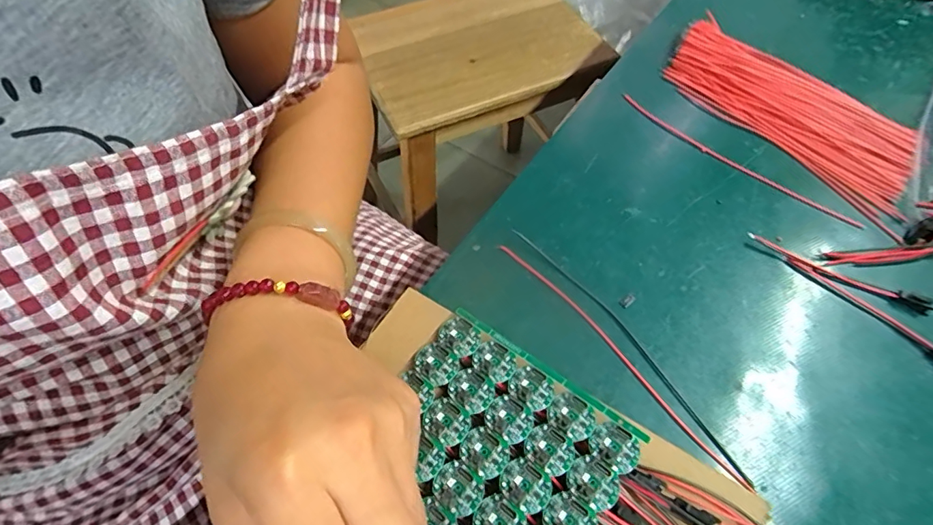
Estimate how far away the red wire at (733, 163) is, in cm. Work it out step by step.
Endpoints: (623, 97), (862, 229)
Real size ≈ 18.5 cm
Size in pixels = √((862 - 623)² + (229 - 97)²) = 273 px
Focal length ≈ 480 px
Depth = focal length · real size / size in pixels = 480 · 18.5 / 273 = 32.5 cm
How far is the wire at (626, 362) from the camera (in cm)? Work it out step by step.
Endpoints: (505, 245), (754, 489)
Real size ≈ 18.7 cm
Size in pixels = √((754 - 505)² + (489 - 245)²) = 349 px
Depth = focal length · real size / size in pixels = 480 · 18.7 / 349 = 25.7 cm
